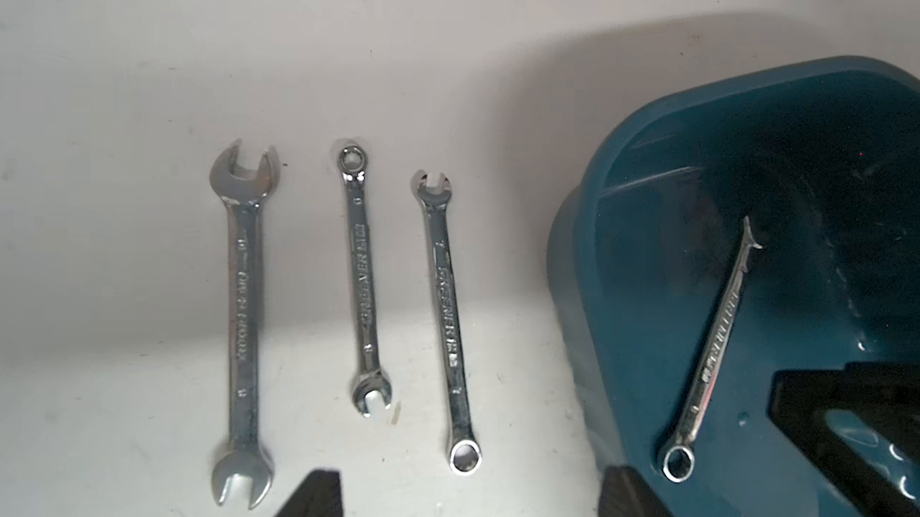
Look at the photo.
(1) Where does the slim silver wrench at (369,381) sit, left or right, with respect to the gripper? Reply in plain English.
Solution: Measured against the claw, the slim silver wrench at (369,381) lies left.
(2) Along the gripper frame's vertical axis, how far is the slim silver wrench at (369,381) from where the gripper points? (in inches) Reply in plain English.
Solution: The TCP, moving up or down in the tool frame to center on the slim silver wrench at (369,381), needs to go 1.9 inches down.
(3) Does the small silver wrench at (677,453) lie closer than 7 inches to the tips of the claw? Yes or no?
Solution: Yes.
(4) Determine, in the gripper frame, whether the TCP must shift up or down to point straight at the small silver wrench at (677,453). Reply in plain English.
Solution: In the gripper's own frame, the vertical direction toward the small silver wrench at (677,453) is down.
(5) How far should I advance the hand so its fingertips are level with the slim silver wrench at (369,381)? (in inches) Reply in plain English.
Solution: Counting only the direction the gripper points, the slim silver wrench at (369,381) is ahead of the jaw tips by 3.0 inches.
